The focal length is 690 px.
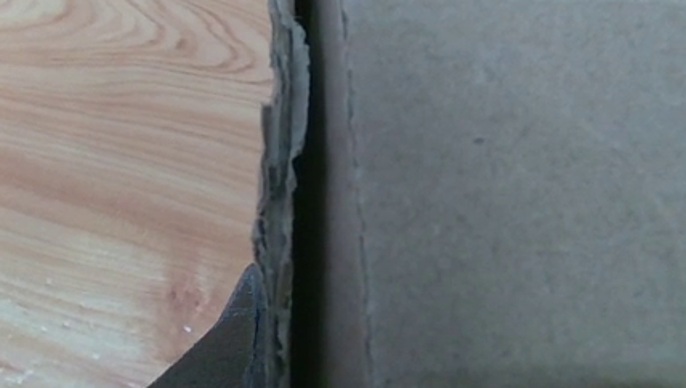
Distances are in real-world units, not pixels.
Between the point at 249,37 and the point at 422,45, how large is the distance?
17.1 centimetres

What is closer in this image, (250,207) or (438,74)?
(438,74)

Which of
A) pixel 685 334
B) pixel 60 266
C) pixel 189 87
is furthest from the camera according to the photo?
pixel 189 87

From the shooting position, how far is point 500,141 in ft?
0.305

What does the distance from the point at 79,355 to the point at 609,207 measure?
0.583ft

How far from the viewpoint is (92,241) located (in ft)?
0.740

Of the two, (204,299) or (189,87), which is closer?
(204,299)

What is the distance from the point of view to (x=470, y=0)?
10.0 cm

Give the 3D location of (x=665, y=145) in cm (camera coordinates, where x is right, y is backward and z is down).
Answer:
(4.3, -9.6, -0.7)

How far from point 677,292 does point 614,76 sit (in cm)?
3.1

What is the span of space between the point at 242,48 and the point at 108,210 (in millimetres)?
77

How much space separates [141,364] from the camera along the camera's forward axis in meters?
0.217

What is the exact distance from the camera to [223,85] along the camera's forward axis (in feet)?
0.816

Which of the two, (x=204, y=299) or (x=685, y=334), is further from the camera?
(x=204, y=299)

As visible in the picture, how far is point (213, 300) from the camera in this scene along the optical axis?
22.6cm

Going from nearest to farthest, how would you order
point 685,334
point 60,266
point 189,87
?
1. point 685,334
2. point 60,266
3. point 189,87

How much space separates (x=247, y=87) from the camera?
250 mm

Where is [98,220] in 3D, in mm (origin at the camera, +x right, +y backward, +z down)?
(-83, -228, 9)

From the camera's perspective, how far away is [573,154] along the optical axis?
0.308 feet

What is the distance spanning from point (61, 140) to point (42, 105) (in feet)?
0.050

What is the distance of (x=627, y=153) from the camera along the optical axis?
9.5cm

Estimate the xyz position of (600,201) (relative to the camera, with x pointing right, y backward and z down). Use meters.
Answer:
(0.033, -0.092, 0.001)
